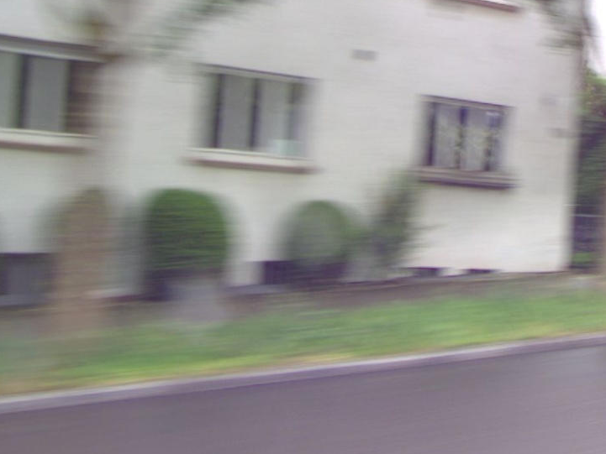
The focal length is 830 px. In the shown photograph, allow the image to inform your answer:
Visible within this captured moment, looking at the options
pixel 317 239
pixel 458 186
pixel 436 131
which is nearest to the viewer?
pixel 317 239

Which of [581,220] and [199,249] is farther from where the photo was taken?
[581,220]

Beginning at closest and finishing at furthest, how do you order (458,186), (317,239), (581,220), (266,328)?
(266,328)
(317,239)
(458,186)
(581,220)

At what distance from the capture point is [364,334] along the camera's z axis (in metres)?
8.21

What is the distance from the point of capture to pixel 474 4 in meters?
13.4

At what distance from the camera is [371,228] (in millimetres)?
12980

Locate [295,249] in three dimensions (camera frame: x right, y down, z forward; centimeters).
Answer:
(-7, 31, 1201)

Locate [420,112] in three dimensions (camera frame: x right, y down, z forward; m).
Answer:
(2.23, -2.09, 15.46)

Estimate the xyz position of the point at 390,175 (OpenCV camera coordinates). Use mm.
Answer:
(1392, -782, 13012)

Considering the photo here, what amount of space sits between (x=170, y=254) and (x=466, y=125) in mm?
5310

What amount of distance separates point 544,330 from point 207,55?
20.6 ft

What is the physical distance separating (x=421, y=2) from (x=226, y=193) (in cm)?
429

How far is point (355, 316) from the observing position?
356 inches

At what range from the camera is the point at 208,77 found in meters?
16.3

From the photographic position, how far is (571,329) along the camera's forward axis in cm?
878

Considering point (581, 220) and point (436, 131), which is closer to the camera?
point (581, 220)

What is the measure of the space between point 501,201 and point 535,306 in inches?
169

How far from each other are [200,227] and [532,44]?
653 centimetres

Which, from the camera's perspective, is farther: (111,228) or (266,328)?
(111,228)

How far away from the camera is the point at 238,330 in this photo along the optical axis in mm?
8480

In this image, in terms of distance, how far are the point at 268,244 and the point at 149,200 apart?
6.65 ft

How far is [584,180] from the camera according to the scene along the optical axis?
1668cm

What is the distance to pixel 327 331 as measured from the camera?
27.9 ft
